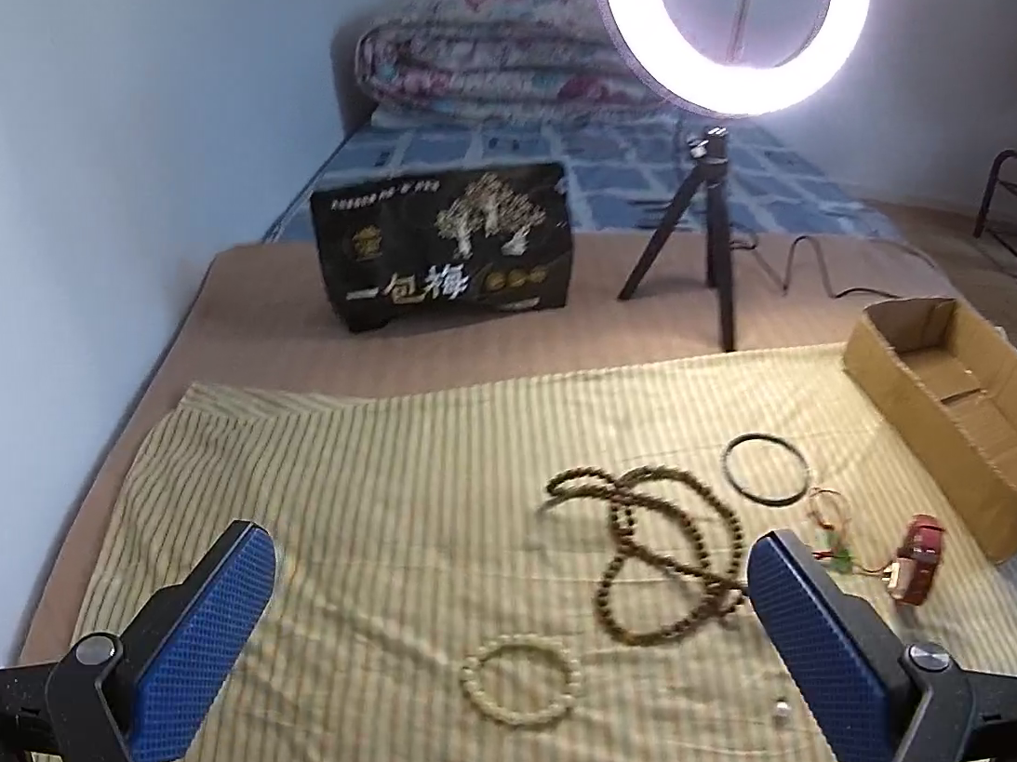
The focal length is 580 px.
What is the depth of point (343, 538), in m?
0.353
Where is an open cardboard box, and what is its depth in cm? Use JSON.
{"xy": [978, 421], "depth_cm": 40.3}
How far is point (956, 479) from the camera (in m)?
0.333
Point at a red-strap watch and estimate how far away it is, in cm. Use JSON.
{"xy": [917, 572], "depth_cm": 26.4}
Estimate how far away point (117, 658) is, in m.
0.062
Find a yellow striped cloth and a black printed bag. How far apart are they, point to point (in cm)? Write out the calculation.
Yellow striped cloth: at (364, 525), depth ≈ 36.1 cm
Black printed bag: at (442, 255), depth ≈ 50.7 cm
Gap in the image plane ≈ 20.8 cm
Depth gap = 50.7 − 36.1 = 14.6 cm
Straight-line distance = √(gap in the image plane² + depth gap²) = √(20.8² + 14.6²) = 25.4 cm
